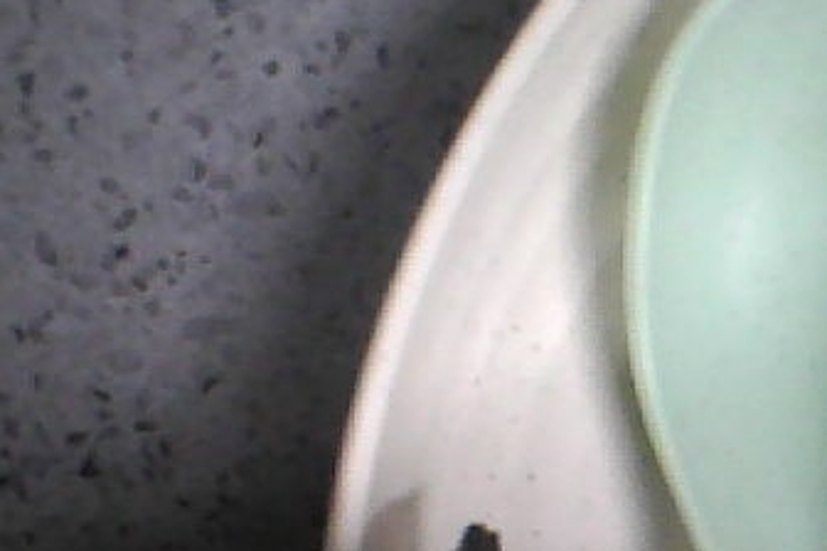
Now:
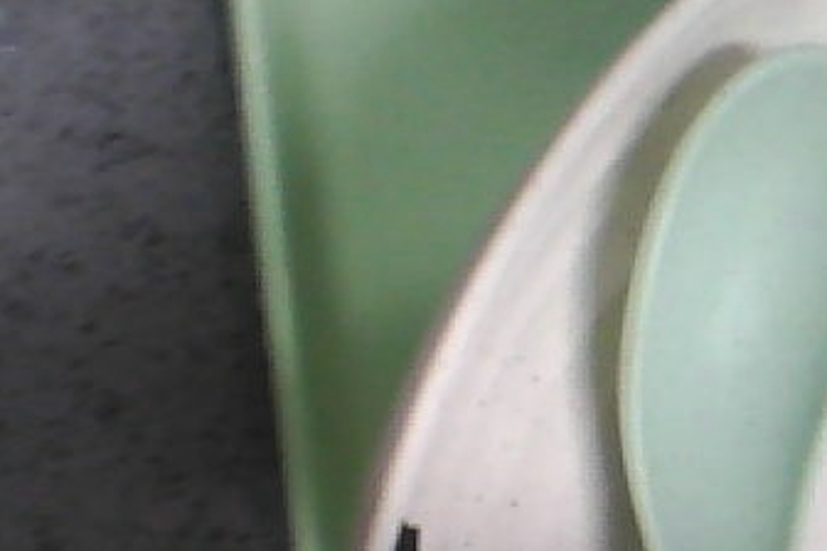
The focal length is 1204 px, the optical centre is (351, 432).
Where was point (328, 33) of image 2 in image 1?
out of view
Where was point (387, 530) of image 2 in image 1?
moved
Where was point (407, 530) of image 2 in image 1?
moved
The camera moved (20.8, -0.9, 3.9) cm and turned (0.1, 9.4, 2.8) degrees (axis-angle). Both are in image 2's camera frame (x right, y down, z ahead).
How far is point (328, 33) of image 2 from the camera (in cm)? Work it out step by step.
Match in image 1: out of view, so can't triangulate
Estimated depth: about 22.4 cm
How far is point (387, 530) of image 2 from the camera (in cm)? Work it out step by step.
Match in image 1: it moved, so can't triangulate
Estimated depth: about 12.3 cm
